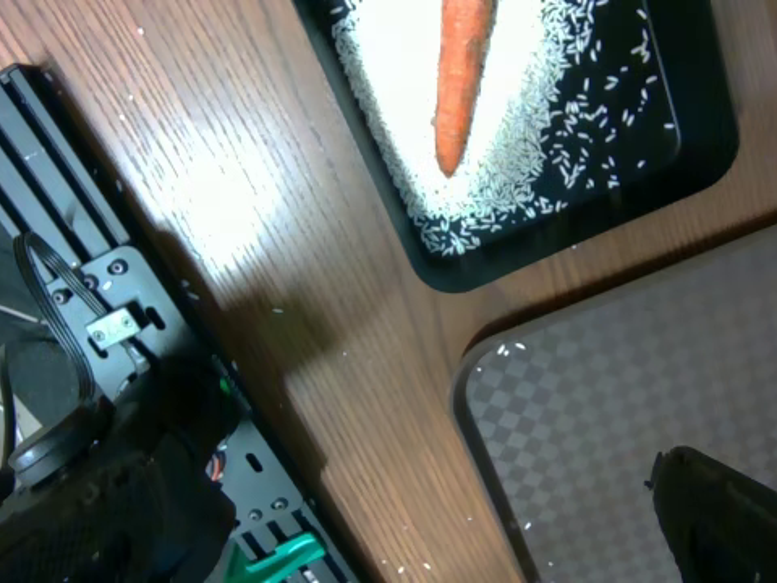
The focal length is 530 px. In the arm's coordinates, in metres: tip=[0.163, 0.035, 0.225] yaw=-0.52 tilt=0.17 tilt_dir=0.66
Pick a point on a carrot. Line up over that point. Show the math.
Carrot: at (454, 136)
Going straight down, the gripper lands at: (379, 231)
Error right in the picture: about 0.041 m
Error up in the picture: about 0.057 m
Picture right, in the arm's axes = (cos(yaw), sin(yaw)) = (cos(-0.52), sin(-0.52)) = (0.868, -0.497)
Picture up, in the arm's axes = (-sin(yaw), cos(yaw)) = (0.497, 0.868)
Move = error right * picture right + error up * picture up = 0.041 * (0.868, -0.497) + 0.057 * (0.497, 0.868) = (0.064, 0.029) m
Target = tip + move = (0.163, 0.035) + (0.064, 0.029) = (0.227, 0.064) m
Length of the move = sqrt(0.064^2 + 0.029^2) = 0.070 m
Lined up already (within 0.02 m)? 0.070 >= 0.02, so no
